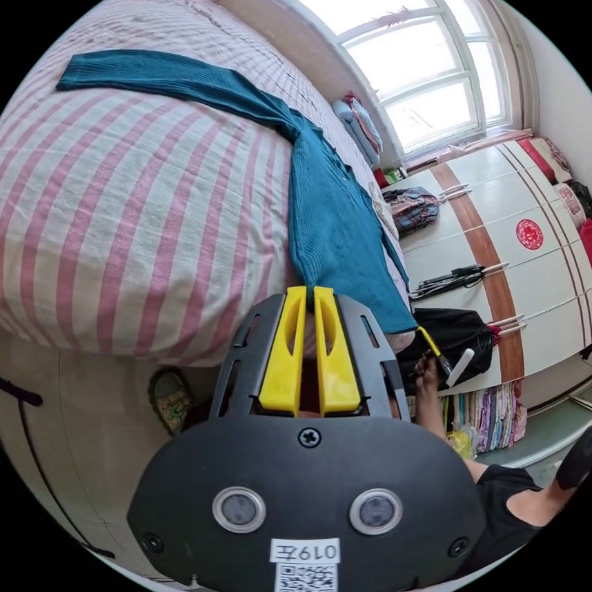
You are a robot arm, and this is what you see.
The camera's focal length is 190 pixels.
Looking at this photo, what's the depth of the spot at (x=199, y=256) in millimetres? Tell me briefly.
The depth is 197 mm.
Estimate the camera's range to the spot at (x=446, y=152). Measure in millimetres. Tell me briefly.
That's 1987 mm.
How do the spot at (x=234, y=206) and the spot at (x=470, y=292) compare, which is closer to the camera? Tell me briefly.
Pretty sure it's the spot at (x=234, y=206).
What's the camera's distance to the spot at (x=375, y=277) in millimetres? Tell me briefly.
The camera is 647 mm from the spot at (x=375, y=277).
